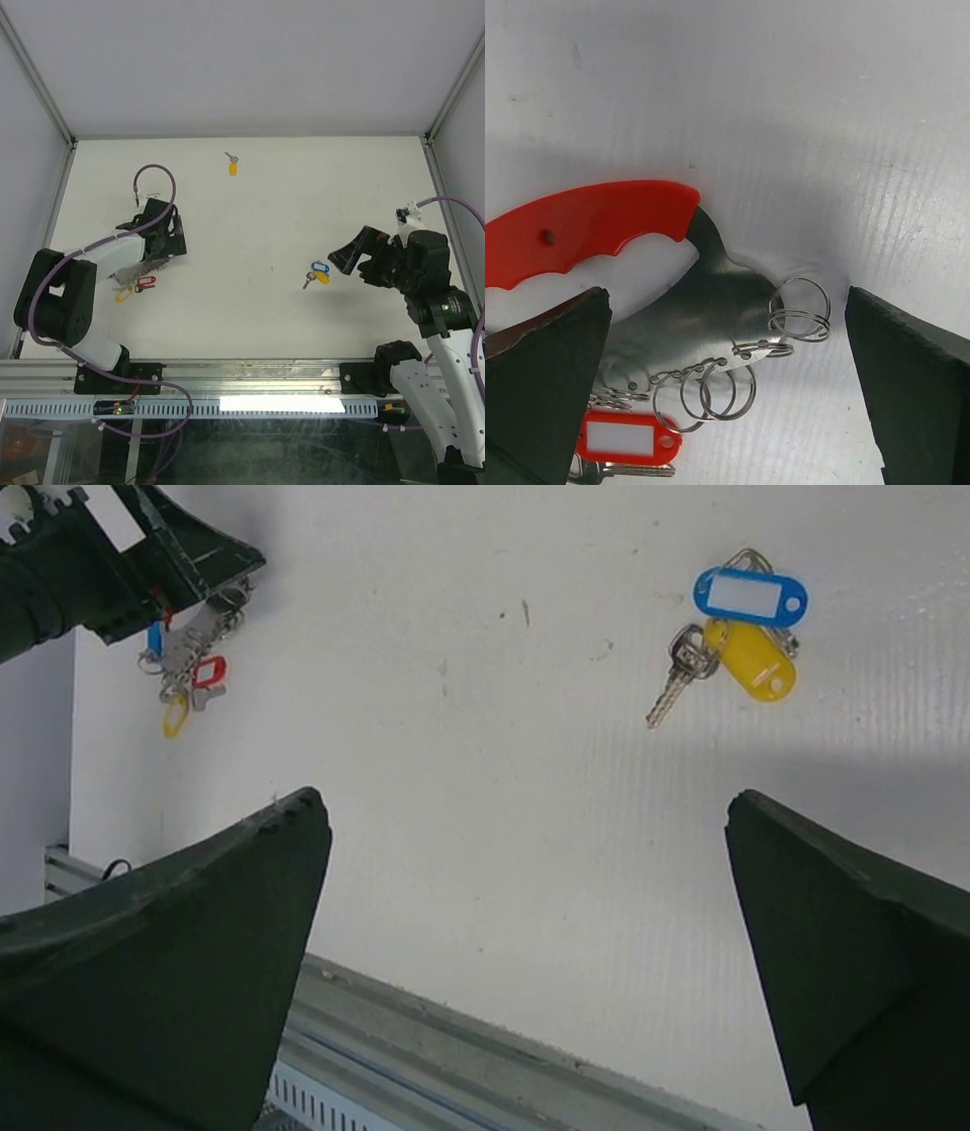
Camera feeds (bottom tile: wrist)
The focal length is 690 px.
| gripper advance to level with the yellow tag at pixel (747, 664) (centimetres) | 12.8 |
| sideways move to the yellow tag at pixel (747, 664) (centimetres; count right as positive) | 9.4 |
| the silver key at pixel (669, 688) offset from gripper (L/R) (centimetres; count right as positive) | 6.5 |
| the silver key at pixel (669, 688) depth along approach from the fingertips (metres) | 0.136 |
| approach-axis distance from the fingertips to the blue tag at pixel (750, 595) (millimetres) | 149 |
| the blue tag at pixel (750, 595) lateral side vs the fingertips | right |
